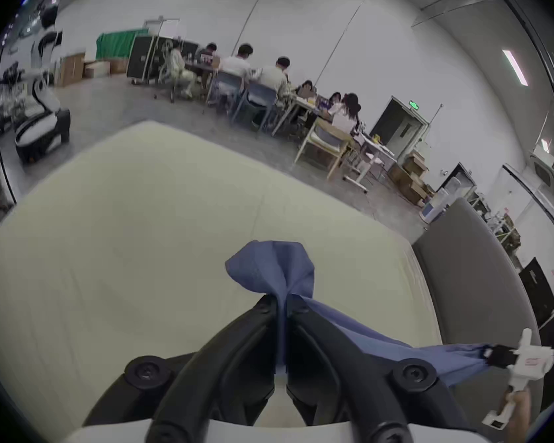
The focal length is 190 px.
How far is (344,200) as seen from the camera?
230.3 cm

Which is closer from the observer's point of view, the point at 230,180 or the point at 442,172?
the point at 230,180

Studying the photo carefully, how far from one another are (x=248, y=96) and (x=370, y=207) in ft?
7.785

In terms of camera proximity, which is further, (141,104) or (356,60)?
(356,60)

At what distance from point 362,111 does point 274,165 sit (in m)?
4.048

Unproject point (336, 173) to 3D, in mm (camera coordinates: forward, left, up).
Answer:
(2948, -995, 795)

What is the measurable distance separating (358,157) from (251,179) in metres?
3.065

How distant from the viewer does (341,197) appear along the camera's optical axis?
2332 mm

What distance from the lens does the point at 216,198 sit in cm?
67.7

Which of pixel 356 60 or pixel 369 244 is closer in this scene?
pixel 369 244

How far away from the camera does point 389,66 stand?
328.7 cm

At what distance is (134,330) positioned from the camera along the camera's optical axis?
0.930 feet

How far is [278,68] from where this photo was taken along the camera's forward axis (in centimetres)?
205.1

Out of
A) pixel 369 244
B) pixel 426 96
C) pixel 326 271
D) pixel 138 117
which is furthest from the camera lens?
pixel 426 96

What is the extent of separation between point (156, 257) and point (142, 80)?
4.919 m

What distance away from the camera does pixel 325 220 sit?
0.868m

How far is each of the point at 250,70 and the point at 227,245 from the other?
2.815m

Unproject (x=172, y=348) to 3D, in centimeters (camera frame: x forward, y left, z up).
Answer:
(29.9, 22.3, -27.0)

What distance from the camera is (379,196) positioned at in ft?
10.407

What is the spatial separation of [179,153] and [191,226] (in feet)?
1.508

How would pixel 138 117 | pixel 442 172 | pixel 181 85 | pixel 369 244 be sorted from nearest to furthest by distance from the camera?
pixel 369 244 → pixel 138 117 → pixel 181 85 → pixel 442 172

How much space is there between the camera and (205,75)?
3112 mm

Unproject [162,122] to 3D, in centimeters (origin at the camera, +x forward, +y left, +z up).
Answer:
(191.0, 149.3, 127.0)
